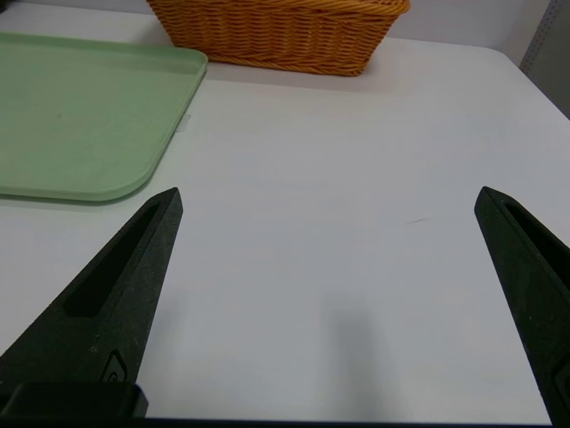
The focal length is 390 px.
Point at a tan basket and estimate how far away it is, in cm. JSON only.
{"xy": [313, 36], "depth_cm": 40.9}
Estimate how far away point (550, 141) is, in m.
0.37
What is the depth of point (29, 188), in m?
0.26
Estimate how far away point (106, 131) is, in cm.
32.2
